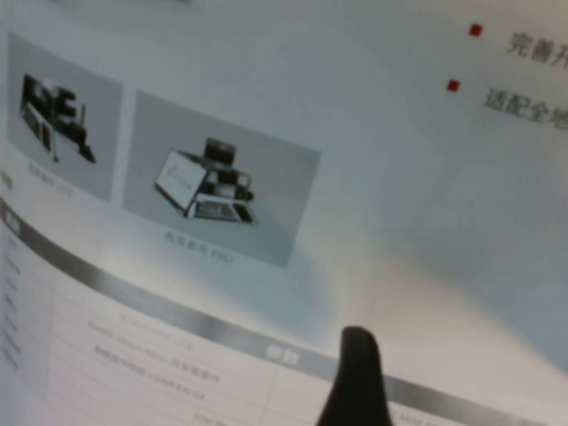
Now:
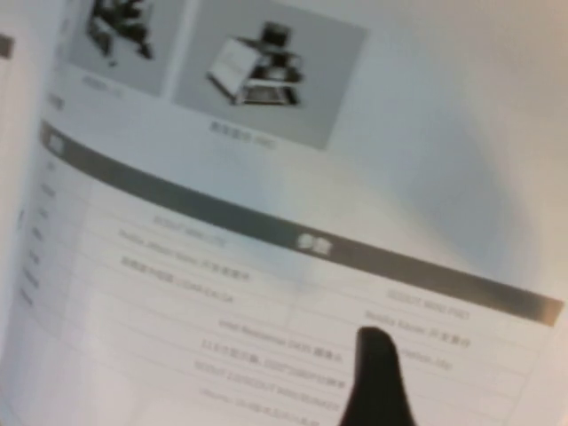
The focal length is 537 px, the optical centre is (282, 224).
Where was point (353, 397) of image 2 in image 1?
on the gripper
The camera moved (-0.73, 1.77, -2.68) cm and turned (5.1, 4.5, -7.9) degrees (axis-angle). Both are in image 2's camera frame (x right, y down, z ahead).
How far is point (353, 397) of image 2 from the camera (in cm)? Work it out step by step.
Same point in image 1: it moves with the camera, so can't triangulate
Depth ≈ 8.9 cm
